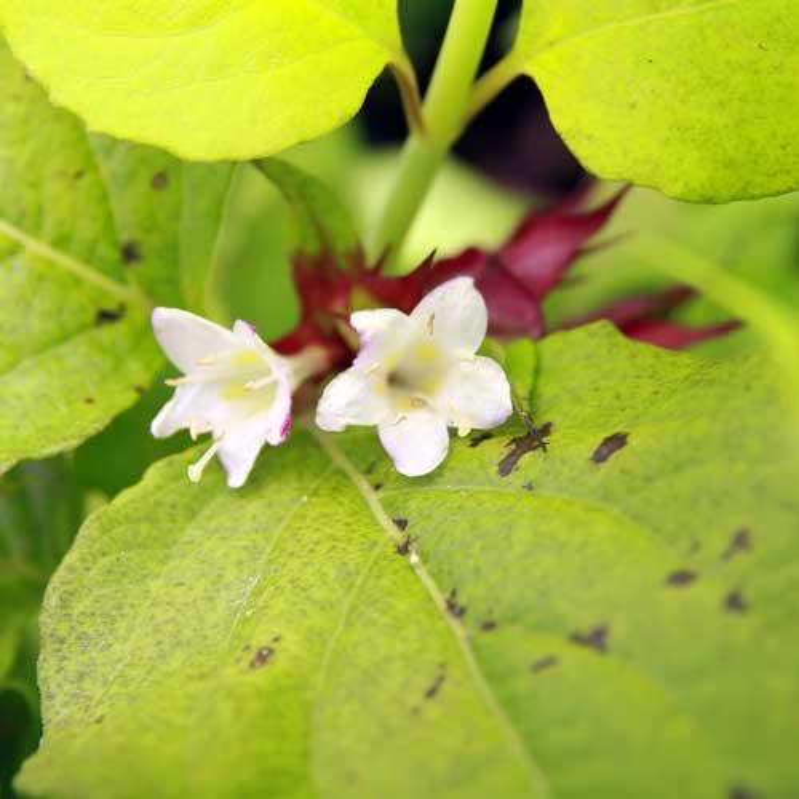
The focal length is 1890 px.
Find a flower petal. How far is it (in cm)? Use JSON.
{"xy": [189, 337], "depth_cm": 18.1}
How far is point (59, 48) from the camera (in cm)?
16.9
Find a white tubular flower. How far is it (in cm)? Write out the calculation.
Pixel: (421, 377)
Edge pixels: (337, 430), (486, 310)
Span in the image = √((486 − 337)² + (430 − 310)²) = 191 px
Physical span ≈ 1.7 cm
Depth = focal length × physical span ÷ span in the image = 1890 × 1.7 ÷ 191 = 16.8 cm
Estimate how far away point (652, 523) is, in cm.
15.0
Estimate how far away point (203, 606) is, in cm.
16.7
